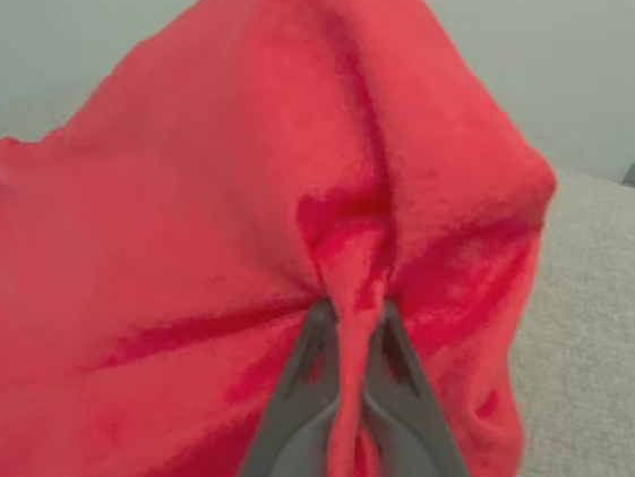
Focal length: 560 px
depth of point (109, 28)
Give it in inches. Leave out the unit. 27.0
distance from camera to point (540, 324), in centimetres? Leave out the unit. 23.4
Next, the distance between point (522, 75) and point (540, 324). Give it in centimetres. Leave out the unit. 44.4
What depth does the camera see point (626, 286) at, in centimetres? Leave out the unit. 26.0
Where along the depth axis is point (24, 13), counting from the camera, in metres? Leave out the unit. 0.700
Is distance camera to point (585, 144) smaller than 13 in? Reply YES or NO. NO
